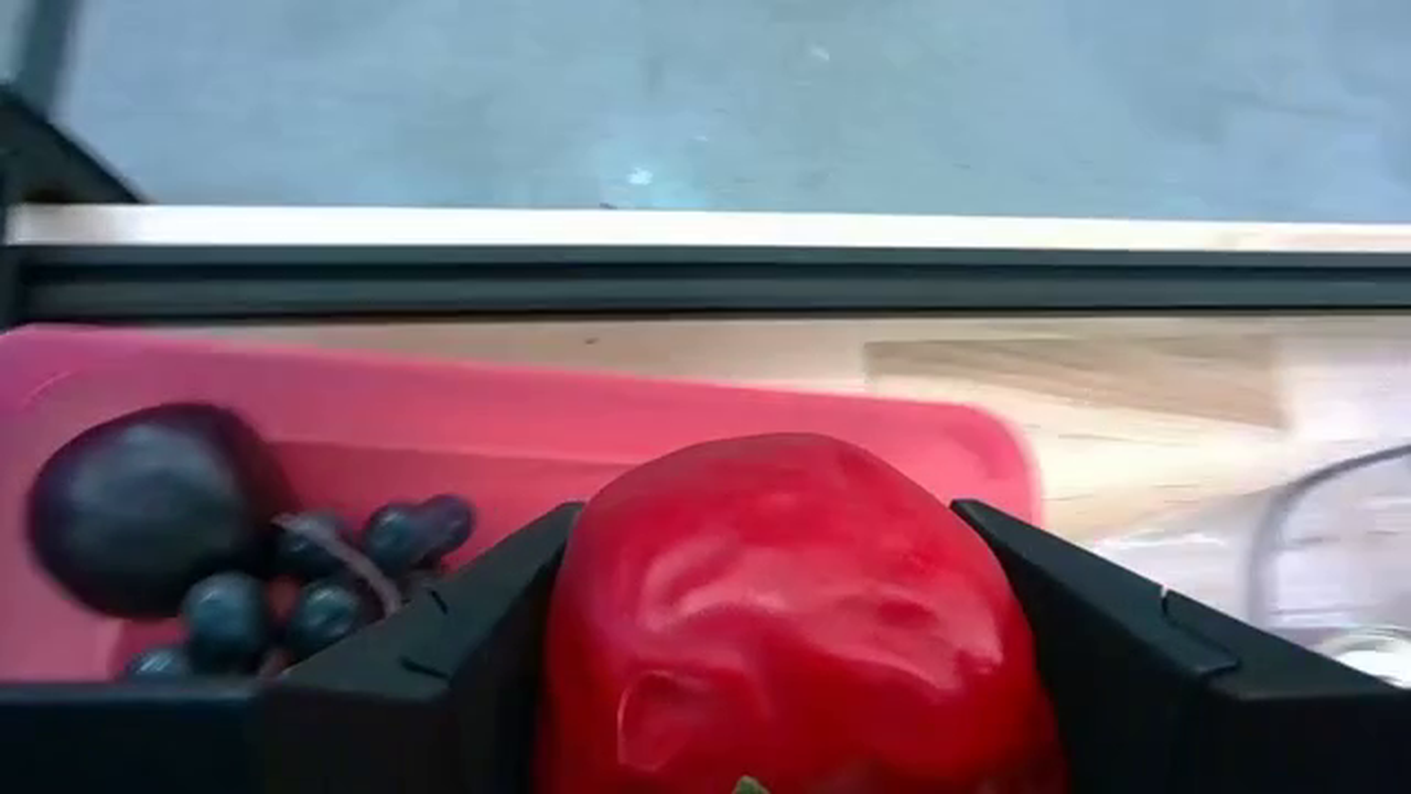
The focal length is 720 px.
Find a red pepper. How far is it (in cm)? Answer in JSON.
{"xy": [790, 640], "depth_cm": 6.7}
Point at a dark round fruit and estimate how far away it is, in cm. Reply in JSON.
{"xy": [228, 616], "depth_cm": 15.7}
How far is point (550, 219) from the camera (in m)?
0.247
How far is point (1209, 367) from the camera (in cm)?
27.5
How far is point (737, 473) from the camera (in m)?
0.083
